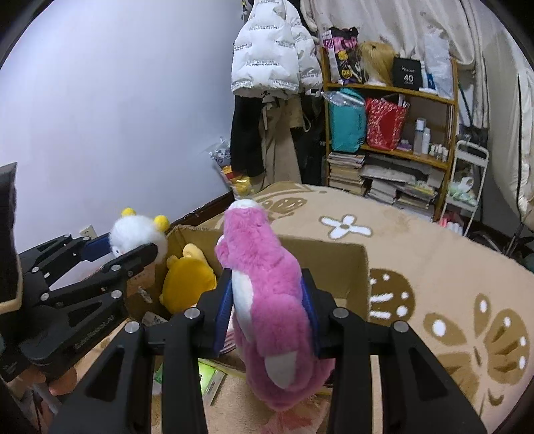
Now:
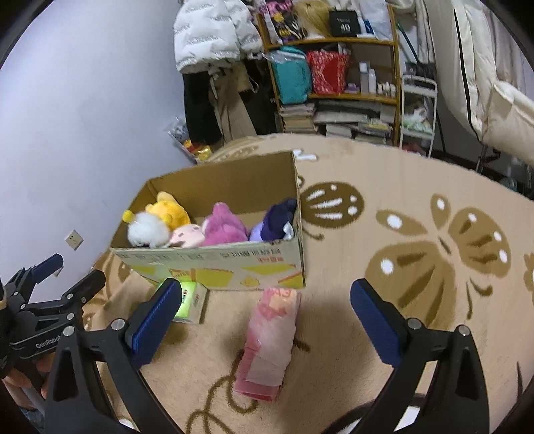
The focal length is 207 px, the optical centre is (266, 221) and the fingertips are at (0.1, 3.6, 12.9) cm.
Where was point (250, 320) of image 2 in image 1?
[267, 422]
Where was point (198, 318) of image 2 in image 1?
[209, 402]
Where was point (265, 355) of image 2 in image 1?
out of view
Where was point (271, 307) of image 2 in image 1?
[296, 417]
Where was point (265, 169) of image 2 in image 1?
[327, 258]
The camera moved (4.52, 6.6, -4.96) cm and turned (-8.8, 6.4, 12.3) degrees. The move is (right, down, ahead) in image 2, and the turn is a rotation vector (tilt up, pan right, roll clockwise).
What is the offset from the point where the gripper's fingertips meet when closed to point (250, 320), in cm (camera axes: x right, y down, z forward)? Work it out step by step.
Match in image 1: (267, 422)
Lens distortion: too large to triangulate
Estimated depth ~ 21.6 cm
Right of the camera ~ -1.8 cm
Down from the camera ~ 11.3 cm
Offset = (right, down, depth) - fingertips = (-1.8, 11.3, 21.6) - (0.1, 3.6, 12.9) = (-1.9, 7.7, 8.7) cm
Would closing now pinch that exact spot? no
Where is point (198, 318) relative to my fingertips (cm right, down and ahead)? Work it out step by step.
Match in image 1: (209, 402)
Lens distortion: too large to triangulate
Estimated depth ~ 22.8 cm
Right of the camera ~ -8.5 cm
Down from the camera ~ 12.2 cm
Offset = (right, down, depth) - fingertips = (-8.5, 12.2, 22.8) - (0.1, 3.6, 12.9) = (-8.6, 8.6, 9.9) cm
Would closing now pinch that exact spot? no
